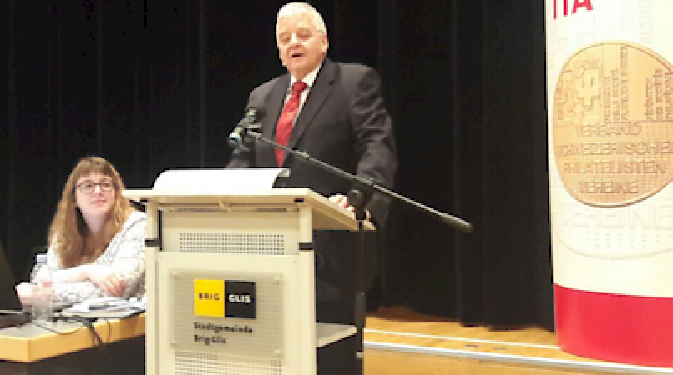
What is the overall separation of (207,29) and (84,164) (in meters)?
2.18

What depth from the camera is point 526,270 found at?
404 centimetres

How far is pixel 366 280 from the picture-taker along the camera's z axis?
2325mm

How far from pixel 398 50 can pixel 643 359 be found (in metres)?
1.97

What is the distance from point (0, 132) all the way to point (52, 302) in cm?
384

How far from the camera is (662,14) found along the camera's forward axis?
2.95 meters

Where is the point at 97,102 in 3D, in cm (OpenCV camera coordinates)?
(-156, -55, 540)

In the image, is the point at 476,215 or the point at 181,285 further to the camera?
the point at 476,215

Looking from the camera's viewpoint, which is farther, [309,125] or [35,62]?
[35,62]

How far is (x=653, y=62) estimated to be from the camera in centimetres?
295

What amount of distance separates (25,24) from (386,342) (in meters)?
3.46

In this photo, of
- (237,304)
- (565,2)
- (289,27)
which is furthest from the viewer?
(565,2)

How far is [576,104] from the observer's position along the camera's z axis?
10.2 feet

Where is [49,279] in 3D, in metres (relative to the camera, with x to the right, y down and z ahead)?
(-0.78, 0.25, 2.26)

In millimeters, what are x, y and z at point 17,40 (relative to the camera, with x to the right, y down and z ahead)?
(-2148, -988, 5519)

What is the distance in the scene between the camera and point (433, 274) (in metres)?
4.28

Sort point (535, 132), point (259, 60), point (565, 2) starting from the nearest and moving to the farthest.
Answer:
1. point (565, 2)
2. point (535, 132)
3. point (259, 60)

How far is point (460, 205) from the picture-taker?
13.6 feet

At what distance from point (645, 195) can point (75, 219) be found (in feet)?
6.42

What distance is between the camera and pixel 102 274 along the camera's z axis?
2658 mm

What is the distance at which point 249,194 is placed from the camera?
1890mm

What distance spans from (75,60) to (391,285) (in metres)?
2.62

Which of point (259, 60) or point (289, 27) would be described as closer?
point (289, 27)
